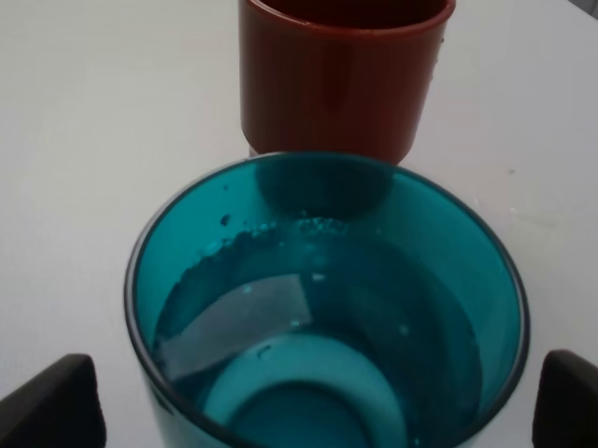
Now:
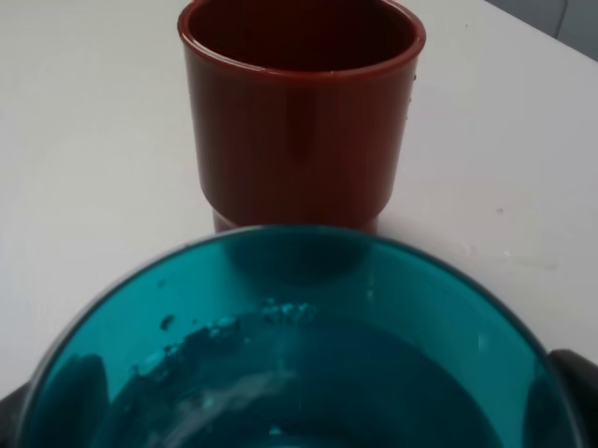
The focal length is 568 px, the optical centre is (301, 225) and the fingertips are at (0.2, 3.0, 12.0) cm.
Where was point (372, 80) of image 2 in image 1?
[403, 40]
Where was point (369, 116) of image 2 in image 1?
[398, 72]
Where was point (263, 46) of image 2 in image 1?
out of view
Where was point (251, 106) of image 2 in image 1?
[292, 55]
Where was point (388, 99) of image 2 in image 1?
[416, 58]
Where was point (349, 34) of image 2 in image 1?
out of view
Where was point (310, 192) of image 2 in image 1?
[339, 137]
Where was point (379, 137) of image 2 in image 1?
[406, 92]
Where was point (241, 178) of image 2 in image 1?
[278, 119]
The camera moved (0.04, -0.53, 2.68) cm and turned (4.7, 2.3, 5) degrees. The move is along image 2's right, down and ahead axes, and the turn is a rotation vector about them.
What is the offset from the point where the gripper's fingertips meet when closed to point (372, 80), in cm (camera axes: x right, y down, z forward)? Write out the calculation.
Same point in image 1: (403, 40)
Lens distortion: small
With the camera's turn undone = (403, 40) rotated by (-4.7, -2.3, -5) degrees = (364, 84)
Parallax in x = 364 - 372 = -8 px, too small to triangulate
Depth by eye ≈ 17.0 cm
Right of the camera = (x - centre x) × depth / focal length = (372 - 301) × 17.0 / 568 = 2.1 cm
Down from the camera = (y - centre y) × depth / focal length = (80 - 225) × 17.0 / 568 = -4.3 cm
From the fingertips = (right, down, depth) - fingertips = (2.1, -4.3, 17.0) - (0.2, 3.0, 12.0) = (1.9, -7.3, 5.0) cm
Between the fingers? no
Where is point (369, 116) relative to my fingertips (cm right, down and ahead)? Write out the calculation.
Same point in image 1: (398, 72)
Lens distortion: small
With the camera's turn undone = (398, 72) rotated by (-4.7, -2.3, -5) degrees = (362, 115)
Parallax in x = 362 - 369 = -7 px, too small to triangulate
Depth by eye ≈ 18.0 cm
Right of the camera = (x - centre x) × depth / focal length = (369 - 301) × 18.0 / 568 = 2.2 cm
Down from the camera = (y - centre y) × depth / focal length = (116 - 225) × 18.0 / 568 = -3.5 cm
From the fingertips = (right, down, depth) - fingertips = (2.2, -3.5, 18.0) - (0.2, 3.0, 12.0) = (2.0, -6.5, 6.0) cm
Between the fingers? no
